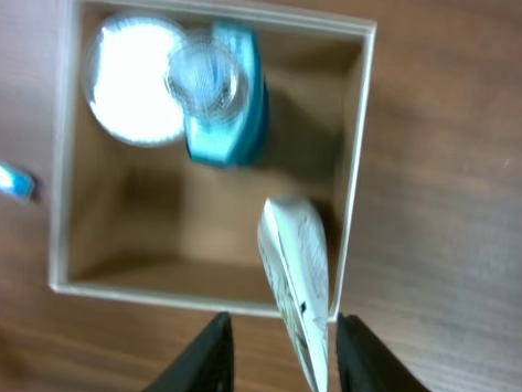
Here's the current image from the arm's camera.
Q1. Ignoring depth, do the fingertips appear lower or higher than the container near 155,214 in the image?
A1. lower

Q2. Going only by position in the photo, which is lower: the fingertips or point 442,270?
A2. the fingertips

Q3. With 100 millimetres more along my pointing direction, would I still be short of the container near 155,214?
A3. yes

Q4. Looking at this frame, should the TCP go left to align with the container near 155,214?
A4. yes

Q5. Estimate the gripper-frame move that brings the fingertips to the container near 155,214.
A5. left by 128 millimetres; down by 77 millimetres; forward by 215 millimetres

